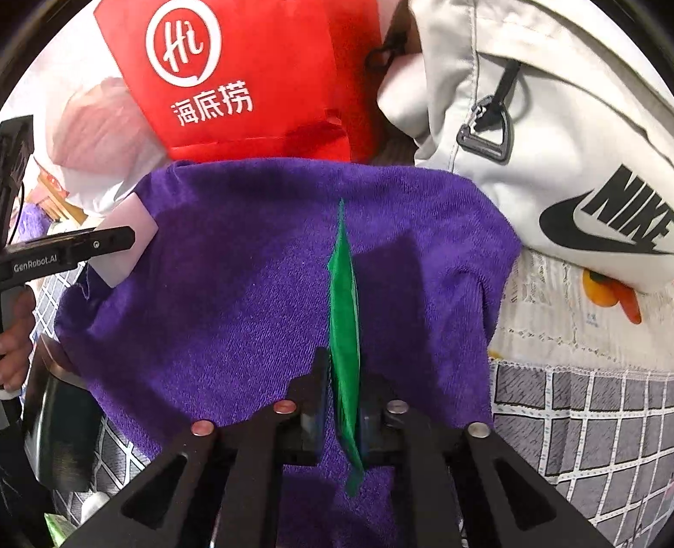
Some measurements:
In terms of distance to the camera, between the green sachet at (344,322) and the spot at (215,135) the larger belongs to the spot at (215,135).
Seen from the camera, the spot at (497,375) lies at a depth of 12 centimetres.
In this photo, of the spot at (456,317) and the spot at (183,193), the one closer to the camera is the spot at (456,317).
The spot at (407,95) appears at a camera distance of 14 centimetres.
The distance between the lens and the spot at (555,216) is 12 centimetres.
